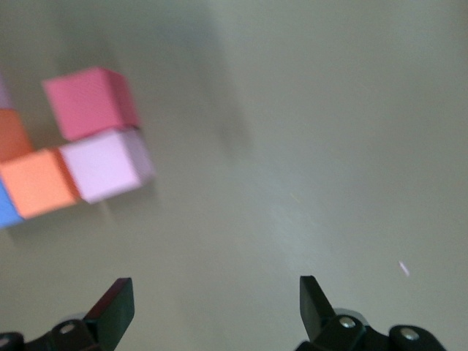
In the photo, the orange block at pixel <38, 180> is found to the left of the gripper.
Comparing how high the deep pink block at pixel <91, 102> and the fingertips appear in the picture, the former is higher.
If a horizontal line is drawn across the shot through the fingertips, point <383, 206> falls above it.
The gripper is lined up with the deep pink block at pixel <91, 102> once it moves 134 millimeters to the left and 121 millimeters up.
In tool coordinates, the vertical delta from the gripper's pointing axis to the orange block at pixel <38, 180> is 40 millimeters up.
